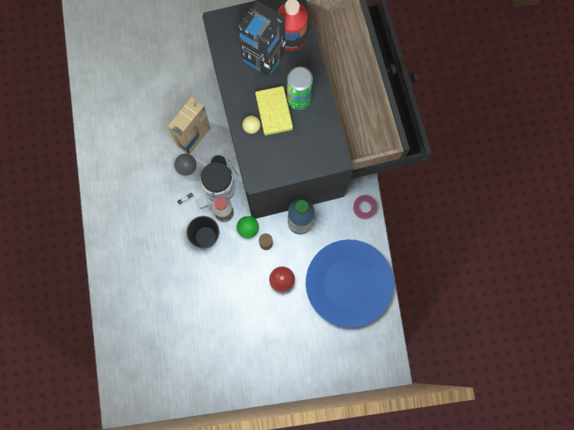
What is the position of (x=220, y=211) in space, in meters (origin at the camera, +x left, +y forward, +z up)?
(0.161, 1.928, 0.010)

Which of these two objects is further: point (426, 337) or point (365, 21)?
point (426, 337)

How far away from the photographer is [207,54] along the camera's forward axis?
6.946 ft

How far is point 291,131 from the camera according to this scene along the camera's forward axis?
1.78 metres

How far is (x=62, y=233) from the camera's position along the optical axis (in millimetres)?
2863

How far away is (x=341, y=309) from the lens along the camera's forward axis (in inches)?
77.99

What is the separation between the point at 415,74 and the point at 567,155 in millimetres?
1222

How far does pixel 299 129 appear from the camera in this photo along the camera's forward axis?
70.02 inches

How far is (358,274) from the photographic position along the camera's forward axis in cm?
200.0

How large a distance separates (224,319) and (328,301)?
0.26m

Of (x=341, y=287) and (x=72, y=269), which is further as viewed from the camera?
(x=72, y=269)

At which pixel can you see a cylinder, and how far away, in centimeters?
[265,241], 196.3 centimeters

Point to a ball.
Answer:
(251,124)

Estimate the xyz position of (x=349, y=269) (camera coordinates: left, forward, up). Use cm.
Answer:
(-15.6, 200.2, -13.6)

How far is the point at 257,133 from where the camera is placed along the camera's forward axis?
177.6 centimetres

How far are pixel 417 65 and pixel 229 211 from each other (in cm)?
134.3

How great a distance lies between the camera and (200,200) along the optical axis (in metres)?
2.02

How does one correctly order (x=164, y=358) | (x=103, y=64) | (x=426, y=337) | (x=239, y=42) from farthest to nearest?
1. (x=426, y=337)
2. (x=103, y=64)
3. (x=164, y=358)
4. (x=239, y=42)

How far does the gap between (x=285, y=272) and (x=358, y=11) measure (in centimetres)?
64.8
